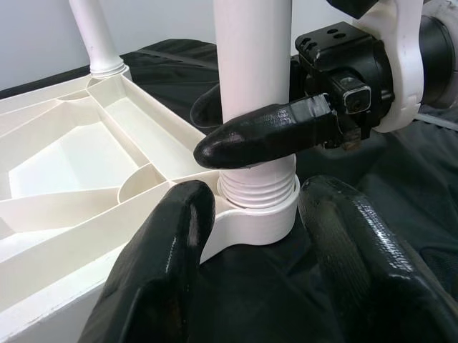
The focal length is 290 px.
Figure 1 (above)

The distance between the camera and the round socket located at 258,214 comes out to 16.3 centimeters.
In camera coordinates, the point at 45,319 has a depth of 11.3 centimeters.
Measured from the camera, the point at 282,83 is 13.2 centimeters away.
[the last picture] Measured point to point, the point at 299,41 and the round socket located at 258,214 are 9.2 centimeters apart.
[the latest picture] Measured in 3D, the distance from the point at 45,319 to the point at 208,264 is 8.8 centimeters.
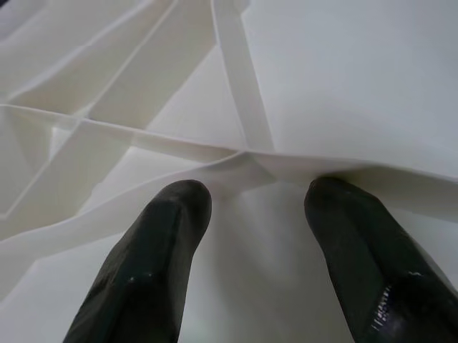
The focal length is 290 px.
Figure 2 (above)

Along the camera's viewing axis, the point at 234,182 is 11.4 centimeters out.
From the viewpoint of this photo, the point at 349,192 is 7.8 centimeters away.
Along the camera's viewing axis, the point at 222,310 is 10.3 centimeters out.
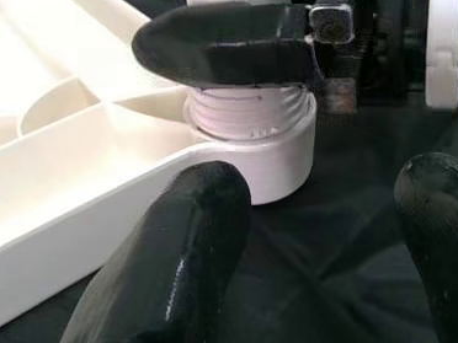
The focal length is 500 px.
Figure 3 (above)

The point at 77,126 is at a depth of 17.3 centimeters.
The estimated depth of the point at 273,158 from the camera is 17.0 centimeters.
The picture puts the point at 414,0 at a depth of 12.4 centimeters.
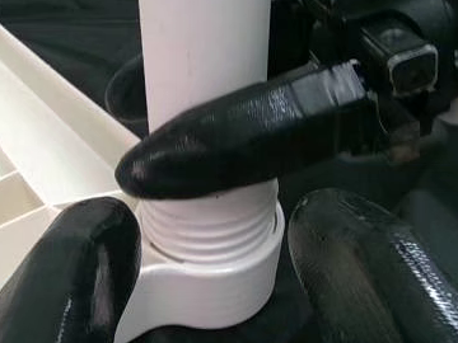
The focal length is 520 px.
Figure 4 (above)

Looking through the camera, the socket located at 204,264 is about 15.1 centimeters away.
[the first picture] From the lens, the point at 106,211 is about 14.0 centimeters away.
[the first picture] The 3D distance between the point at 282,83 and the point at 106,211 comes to 10.2 centimeters.
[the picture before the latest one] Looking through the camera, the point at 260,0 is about 14.1 centimeters away.
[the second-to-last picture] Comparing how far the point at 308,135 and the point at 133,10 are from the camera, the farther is the point at 133,10.
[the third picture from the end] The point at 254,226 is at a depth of 11.1 centimeters.
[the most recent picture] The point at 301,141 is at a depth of 12.2 centimeters.
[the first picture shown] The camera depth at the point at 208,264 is 18.0 centimeters.
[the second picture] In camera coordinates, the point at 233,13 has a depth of 14.4 centimeters.
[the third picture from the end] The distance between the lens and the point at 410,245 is 6.1 centimeters.
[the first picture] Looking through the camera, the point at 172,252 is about 6.3 centimeters away.
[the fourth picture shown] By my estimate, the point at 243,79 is 12.7 centimeters from the camera.
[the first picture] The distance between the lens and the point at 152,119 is 27.9 centimeters.
